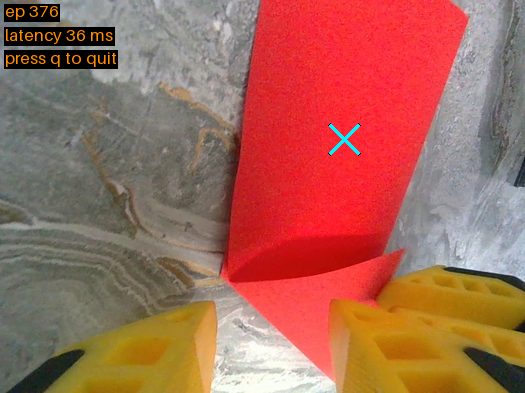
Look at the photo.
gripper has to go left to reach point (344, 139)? no
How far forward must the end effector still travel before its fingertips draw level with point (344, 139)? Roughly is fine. 4 cm
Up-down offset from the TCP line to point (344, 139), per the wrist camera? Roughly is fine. 4 cm up
